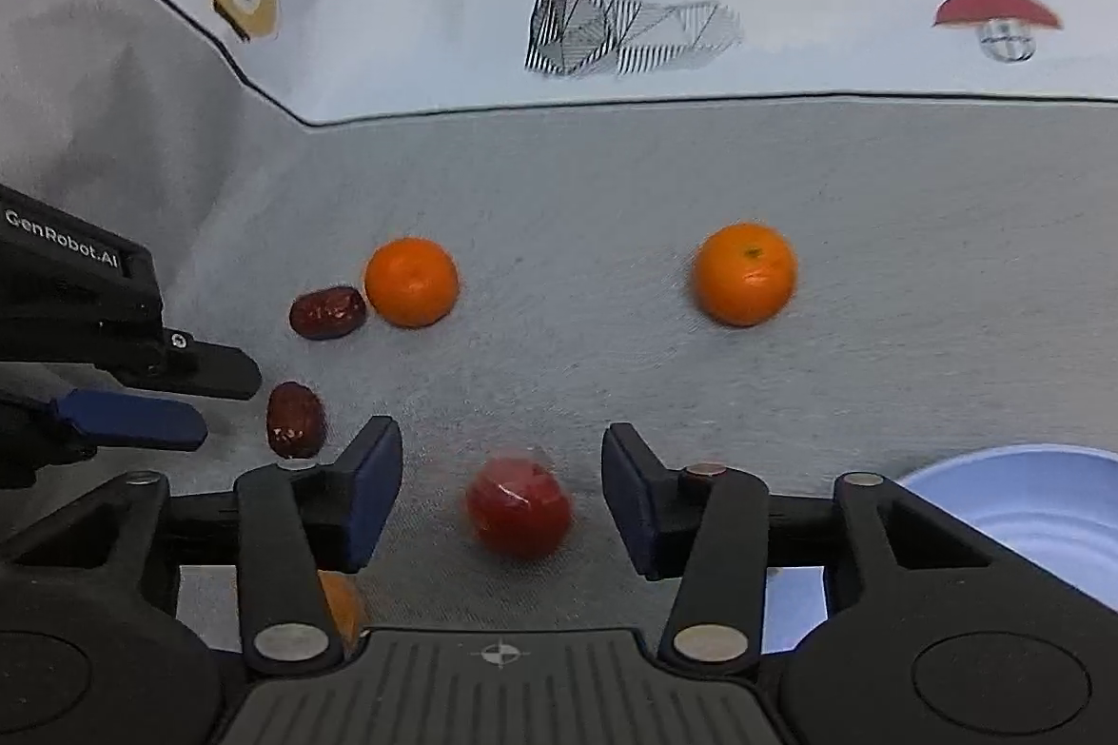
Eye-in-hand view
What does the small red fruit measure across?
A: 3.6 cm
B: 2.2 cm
A

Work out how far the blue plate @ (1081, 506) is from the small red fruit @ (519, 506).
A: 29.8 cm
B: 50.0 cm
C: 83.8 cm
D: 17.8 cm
D

